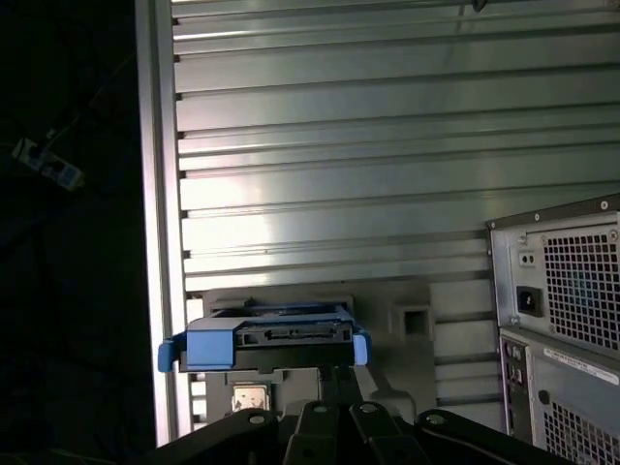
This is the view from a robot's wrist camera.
Q1. Along the viewing direction, how far away is the spot at (451, 57)?
a. 24.0 inches
b. 15.1 inches
A1. b.

Q2. How far does the camera sit from the spot at (544, 307)?
a. 38.6 inches
b. 12.1 inches
c. 17.8 inches
d. 26.2 inches
A2. b.

Q3. How far into the scene is the spot at (405, 72), counting from the camera?
a. 24.1 inches
b. 61.5 inches
c. 38.5 inches
d. 15.1 inches
A3. d.

Q4. Depth reading at the spot at (325, 232)?
a. 8.7 inches
b. 14.8 inches
c. 42.3 inches
d. 25.0 inches
A4. b.

Q5. From the camera, how far is the spot at (139, 252)?
a. 83.3 inches
b. 47.1 inches
A5. b.

Q6. dist the spot at (15, 407) to the spot at (451, 57)?
a. 39.5 inches
b. 59.4 inches
A6. b.

Q7. what depth is the spot at (15, 407) at
a. 131.8 inches
b. 46.6 inches
c. 78.3 inches
A7. b.

Q8. How far back from the lens is the spot at (507, 380)?
a. 5.4 inches
b. 13.7 inches
c. 8.6 inches
d. 3.4 inches
A8. b.

